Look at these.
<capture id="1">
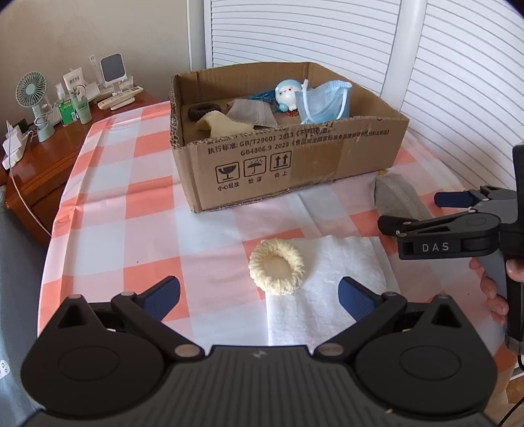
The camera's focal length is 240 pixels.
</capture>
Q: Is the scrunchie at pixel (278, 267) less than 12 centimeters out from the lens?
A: no
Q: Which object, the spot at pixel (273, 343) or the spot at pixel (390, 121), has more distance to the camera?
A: spot at pixel (390, 121)
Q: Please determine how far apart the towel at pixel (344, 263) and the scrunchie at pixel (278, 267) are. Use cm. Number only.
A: 5.7
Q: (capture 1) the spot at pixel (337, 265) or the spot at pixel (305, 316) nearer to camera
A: spot at pixel (305, 316)
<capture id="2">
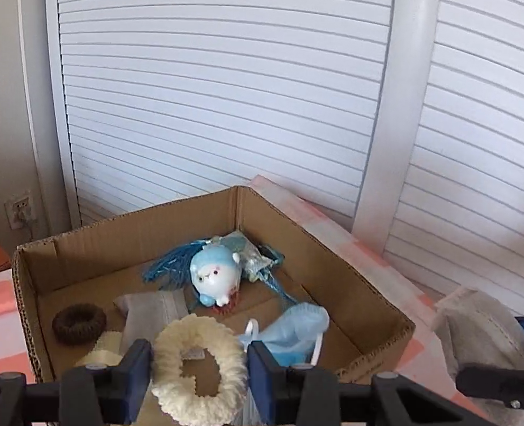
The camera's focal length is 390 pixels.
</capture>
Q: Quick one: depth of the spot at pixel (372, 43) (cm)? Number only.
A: 44.8
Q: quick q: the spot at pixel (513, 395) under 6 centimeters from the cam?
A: no
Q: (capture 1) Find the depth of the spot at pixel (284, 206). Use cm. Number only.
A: 24.0
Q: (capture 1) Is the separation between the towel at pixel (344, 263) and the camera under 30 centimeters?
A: yes
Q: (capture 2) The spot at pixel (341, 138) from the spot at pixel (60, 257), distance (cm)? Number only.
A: 38.1
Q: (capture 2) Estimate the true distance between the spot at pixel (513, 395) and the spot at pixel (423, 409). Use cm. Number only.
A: 11.7
